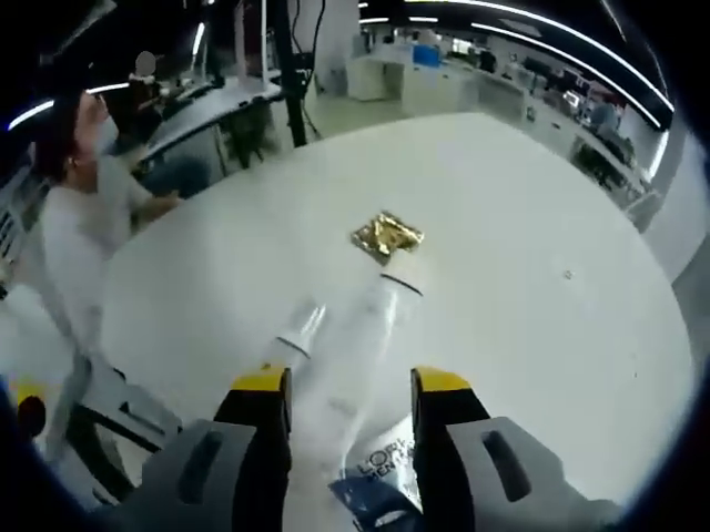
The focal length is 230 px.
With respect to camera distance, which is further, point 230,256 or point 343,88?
point 343,88

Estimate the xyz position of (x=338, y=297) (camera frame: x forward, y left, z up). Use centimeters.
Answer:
(22.1, 1.2, -2.9)

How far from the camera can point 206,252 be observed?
26.3cm

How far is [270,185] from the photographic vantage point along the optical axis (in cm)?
33.9

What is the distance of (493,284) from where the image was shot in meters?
0.222

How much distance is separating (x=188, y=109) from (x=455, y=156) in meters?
0.610

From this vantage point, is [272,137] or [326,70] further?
[326,70]

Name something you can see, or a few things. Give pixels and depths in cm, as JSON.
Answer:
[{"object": "gold cap", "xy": [389, 235], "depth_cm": 26.2}]

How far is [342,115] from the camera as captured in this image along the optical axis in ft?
7.762

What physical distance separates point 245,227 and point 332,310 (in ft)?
0.549

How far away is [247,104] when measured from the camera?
0.282m

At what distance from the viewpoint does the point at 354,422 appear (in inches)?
6.03

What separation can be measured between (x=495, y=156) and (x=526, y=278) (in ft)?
1.075

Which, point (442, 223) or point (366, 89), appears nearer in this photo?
point (442, 223)

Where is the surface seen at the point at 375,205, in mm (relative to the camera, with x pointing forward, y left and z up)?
(297, -31, 79)

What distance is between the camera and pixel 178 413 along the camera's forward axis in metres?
0.145

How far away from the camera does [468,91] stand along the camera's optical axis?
136.7 cm

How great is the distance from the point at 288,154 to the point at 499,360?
0.455 metres
